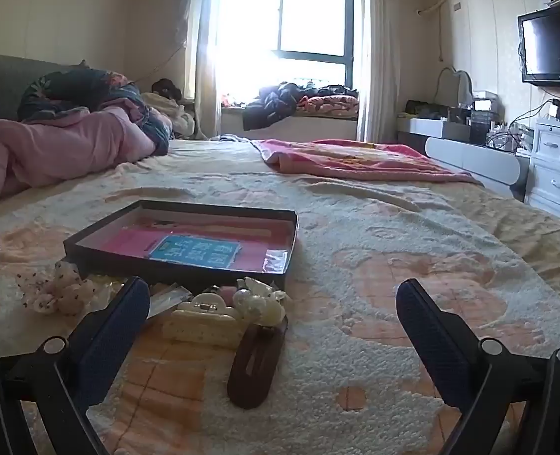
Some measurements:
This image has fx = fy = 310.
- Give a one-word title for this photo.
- Bedroom
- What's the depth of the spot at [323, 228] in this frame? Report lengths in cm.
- 55.3 cm
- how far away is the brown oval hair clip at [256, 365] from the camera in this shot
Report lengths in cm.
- 21.7 cm
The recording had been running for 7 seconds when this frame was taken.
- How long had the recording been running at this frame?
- It had been running for 7 seconds.
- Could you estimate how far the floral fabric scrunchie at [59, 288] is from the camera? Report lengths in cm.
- 25.5 cm
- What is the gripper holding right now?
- The gripper is open and isn't holding anything.
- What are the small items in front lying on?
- A patterned bed cover
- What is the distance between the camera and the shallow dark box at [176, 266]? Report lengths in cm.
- 31.7 cm
